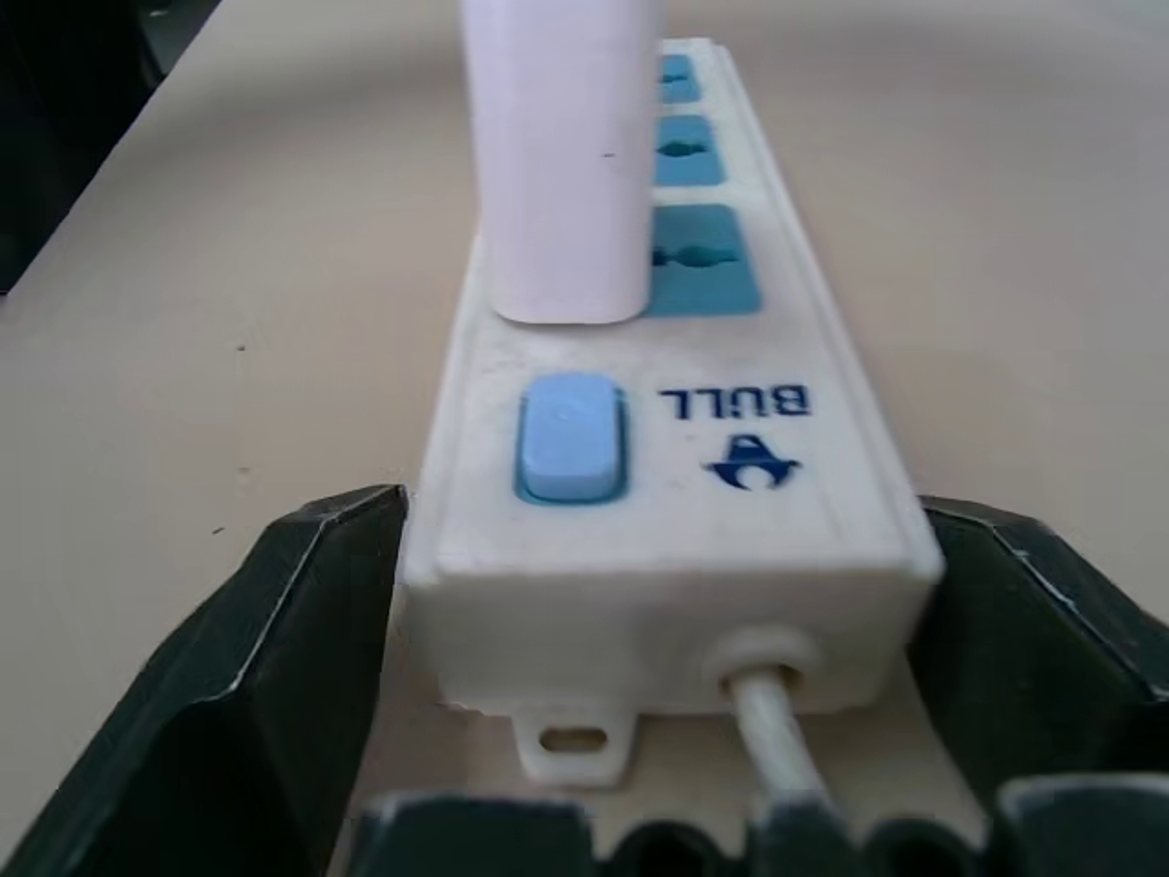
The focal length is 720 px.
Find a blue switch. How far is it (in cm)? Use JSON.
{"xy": [568, 441], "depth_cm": 8.3}
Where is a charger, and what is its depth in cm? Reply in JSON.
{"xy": [558, 165], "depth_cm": 8.9}
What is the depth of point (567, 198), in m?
0.09
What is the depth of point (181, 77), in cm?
29.5
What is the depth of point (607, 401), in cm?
8.7
